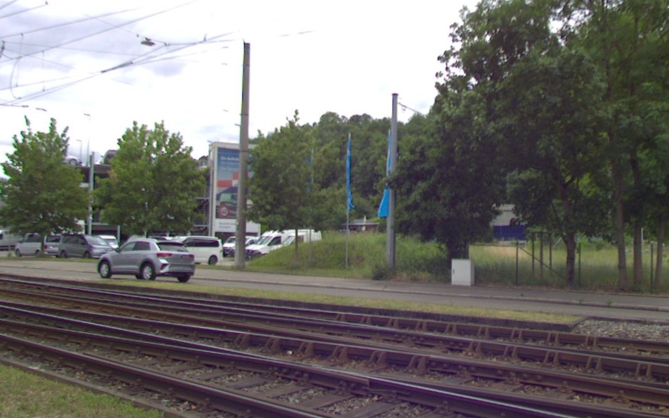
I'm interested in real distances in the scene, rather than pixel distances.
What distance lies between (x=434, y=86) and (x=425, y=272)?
7.86m

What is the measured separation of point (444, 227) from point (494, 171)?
3.57 metres

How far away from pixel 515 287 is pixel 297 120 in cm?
1425

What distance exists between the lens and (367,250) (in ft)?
111

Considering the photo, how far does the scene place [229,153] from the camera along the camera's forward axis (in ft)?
217

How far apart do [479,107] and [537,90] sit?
125 inches

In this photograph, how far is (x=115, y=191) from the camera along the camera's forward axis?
122ft

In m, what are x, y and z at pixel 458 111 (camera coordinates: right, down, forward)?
(3.84, -2.92, 19.40)

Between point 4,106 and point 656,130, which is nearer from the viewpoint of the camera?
point 656,130

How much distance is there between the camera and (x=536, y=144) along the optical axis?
19523 millimetres

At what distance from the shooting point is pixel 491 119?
20.6m

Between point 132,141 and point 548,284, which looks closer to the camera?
point 548,284

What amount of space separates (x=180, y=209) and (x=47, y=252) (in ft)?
64.1

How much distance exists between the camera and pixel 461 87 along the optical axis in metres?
21.6

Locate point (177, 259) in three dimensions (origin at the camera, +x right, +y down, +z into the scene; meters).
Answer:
(-5.42, 1.70, 22.22)

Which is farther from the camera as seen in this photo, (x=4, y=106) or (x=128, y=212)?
(x=128, y=212)

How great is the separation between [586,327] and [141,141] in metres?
32.5

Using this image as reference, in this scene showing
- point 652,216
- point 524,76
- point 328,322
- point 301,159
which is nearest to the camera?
point 328,322

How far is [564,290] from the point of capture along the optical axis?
848 inches

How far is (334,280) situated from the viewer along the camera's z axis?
89.7 feet

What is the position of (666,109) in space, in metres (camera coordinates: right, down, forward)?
(9.26, -2.71, 17.20)

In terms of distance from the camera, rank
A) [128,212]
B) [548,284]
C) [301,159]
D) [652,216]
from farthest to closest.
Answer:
[128,212], [301,159], [548,284], [652,216]

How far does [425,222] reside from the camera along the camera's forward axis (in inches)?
973
